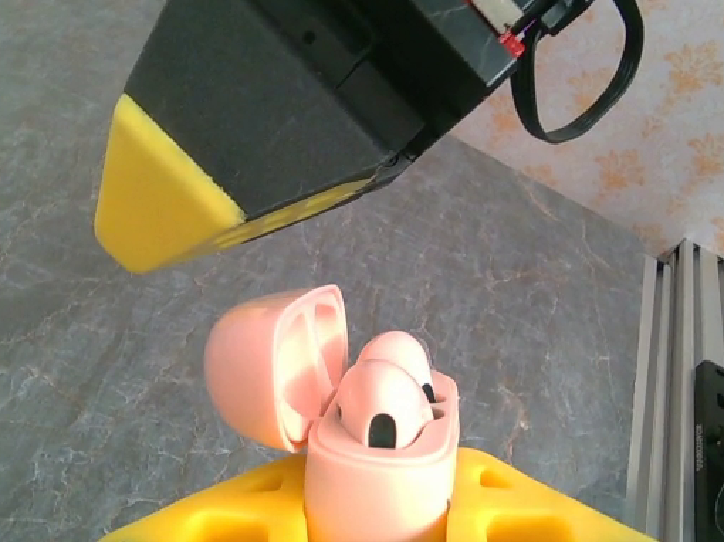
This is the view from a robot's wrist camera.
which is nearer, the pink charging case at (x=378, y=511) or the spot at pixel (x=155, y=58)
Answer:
the pink charging case at (x=378, y=511)
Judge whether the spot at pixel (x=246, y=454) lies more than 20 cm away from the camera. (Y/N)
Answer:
Y
